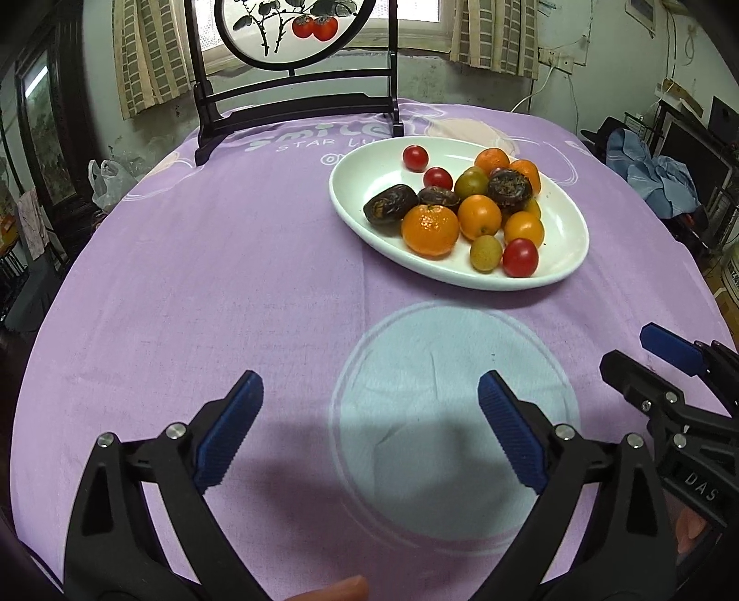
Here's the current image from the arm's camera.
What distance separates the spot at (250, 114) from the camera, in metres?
Depth: 0.408 metres.
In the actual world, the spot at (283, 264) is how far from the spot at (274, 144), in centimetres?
About 27.9 centimetres apart.
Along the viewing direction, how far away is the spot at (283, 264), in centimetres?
The spot at (283, 264) sits about 21.9 centimetres away.
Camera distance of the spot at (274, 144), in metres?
That's 0.383 metres.
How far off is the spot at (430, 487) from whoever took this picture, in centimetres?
About 12.0 centimetres from the camera.
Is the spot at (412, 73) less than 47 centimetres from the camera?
nope
